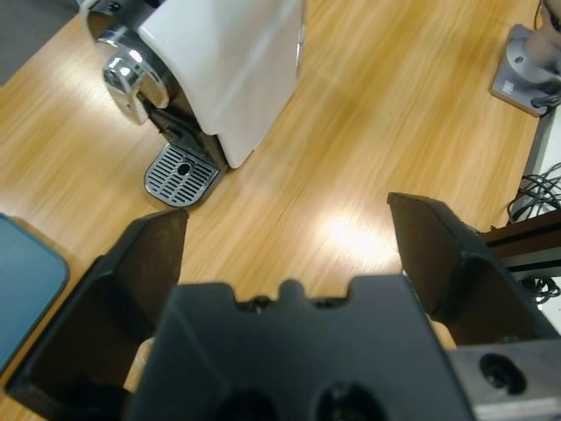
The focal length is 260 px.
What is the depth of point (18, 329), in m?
0.32
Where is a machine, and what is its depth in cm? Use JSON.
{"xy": [205, 69], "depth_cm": 21.7}
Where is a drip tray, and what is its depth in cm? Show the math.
Location: (178, 179)
Edge pixels: (153, 162), (204, 194)
Span in the image = √((204 - 153)² + (194 - 162)²) = 60 px
True span ≈ 8.4 cm
Depth = focal length × true span / span in the image = 260 × 8.4 / 60 = 36.4 cm
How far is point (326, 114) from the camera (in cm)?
41.6
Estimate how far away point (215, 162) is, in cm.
33.7
